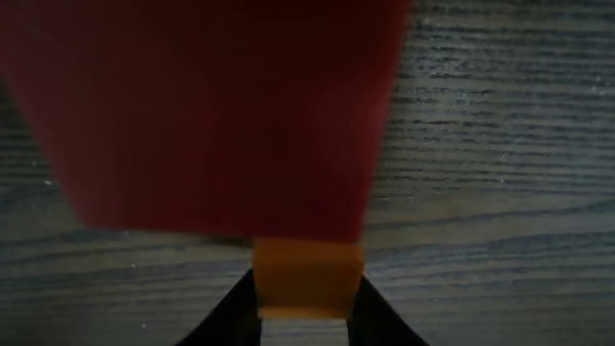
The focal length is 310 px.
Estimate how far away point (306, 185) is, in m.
0.083
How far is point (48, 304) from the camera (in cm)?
13.3
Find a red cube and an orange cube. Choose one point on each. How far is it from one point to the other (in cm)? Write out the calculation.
Red cube: pixel (211, 115), depth ≈ 7.2 cm
Orange cube: pixel (307, 274), depth ≈ 8.0 cm
Offset across the image ≈ 4.5 cm
Depth offset = 8.0 - 7.2 = 0.8 cm
Distance = sqrt(offset across the image^2 + depth offset^2) = sqrt(4.5^2 + 0.8^2) = 4.6 cm
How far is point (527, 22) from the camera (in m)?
0.064
